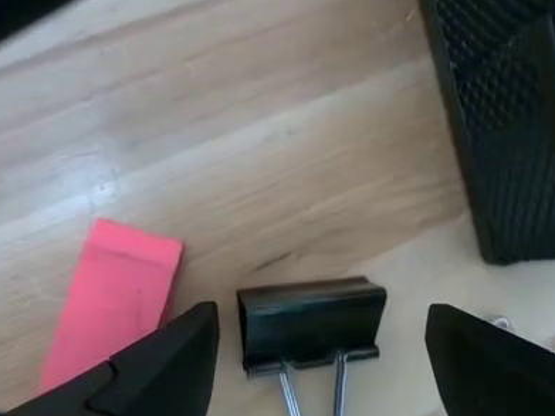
- One person says the small black binder clip seen at (x=310, y=317) is left of the pink eraser seen at (x=117, y=300) in the camera view; another says right. Which word did the correct person use: right or left?
- right
- Between the pink eraser seen at (x=117, y=300) and the image centre, which has the larger pixel x-coordinate, the object or the centre?
- the centre
